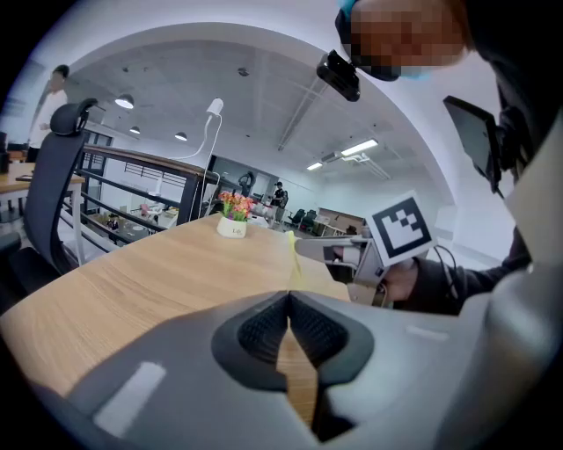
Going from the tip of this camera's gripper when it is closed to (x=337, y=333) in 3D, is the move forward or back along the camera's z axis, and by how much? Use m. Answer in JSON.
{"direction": "back", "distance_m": 0.053}

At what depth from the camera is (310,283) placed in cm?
40.6

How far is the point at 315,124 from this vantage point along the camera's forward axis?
3.14 m

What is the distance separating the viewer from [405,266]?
0.428 feet

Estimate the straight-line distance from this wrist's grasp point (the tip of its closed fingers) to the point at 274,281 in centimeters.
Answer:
26.5

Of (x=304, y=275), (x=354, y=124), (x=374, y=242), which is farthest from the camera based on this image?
(x=354, y=124)

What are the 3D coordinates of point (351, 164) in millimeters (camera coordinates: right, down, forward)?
(2177, -1986, 3833)

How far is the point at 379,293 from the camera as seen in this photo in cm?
14.8

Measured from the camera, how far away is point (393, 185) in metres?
3.00

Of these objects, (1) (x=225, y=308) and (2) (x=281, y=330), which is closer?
(1) (x=225, y=308)

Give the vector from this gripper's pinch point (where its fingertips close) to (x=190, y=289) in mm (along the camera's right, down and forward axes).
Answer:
(-192, 73, 102)

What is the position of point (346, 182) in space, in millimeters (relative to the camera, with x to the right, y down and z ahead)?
(2411, -1697, 4788)

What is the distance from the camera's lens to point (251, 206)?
0.55 meters

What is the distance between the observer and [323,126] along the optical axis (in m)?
3.10

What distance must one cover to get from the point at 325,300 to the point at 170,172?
89.5cm

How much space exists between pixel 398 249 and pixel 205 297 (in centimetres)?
30.9

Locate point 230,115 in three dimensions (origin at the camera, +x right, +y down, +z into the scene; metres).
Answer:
(-1.917, -3.931, 3.721)

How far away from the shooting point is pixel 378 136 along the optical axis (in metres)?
2.24

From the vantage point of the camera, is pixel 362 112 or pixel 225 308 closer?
pixel 225 308

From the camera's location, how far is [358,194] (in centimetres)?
413.1

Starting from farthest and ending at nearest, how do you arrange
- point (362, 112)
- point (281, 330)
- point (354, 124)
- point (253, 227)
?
point (354, 124), point (362, 112), point (253, 227), point (281, 330)

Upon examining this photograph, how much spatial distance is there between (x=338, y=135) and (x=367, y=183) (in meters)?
1.80

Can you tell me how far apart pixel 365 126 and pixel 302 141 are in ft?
8.58

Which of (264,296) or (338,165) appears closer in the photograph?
(264,296)

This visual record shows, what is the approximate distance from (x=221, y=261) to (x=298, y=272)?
233 millimetres

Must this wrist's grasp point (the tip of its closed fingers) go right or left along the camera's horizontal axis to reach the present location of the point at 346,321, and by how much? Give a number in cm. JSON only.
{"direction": "right", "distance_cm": 2.4}

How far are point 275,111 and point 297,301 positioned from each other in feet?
14.90
